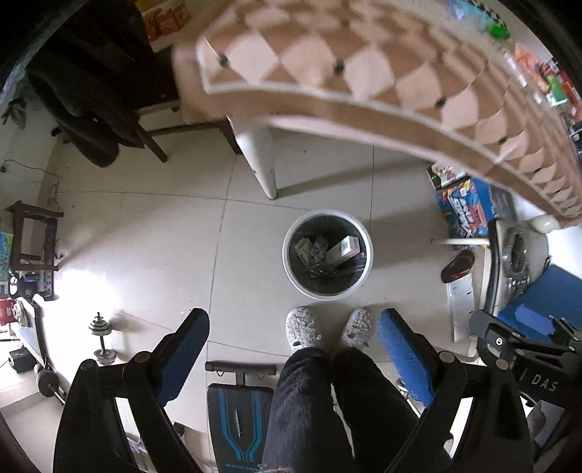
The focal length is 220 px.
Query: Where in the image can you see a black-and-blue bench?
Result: 240,415
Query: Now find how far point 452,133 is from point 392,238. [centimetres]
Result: About 71.5 centimeters.
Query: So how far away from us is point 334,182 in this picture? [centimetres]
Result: Roughly 89.4 centimeters.
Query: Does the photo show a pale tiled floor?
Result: yes
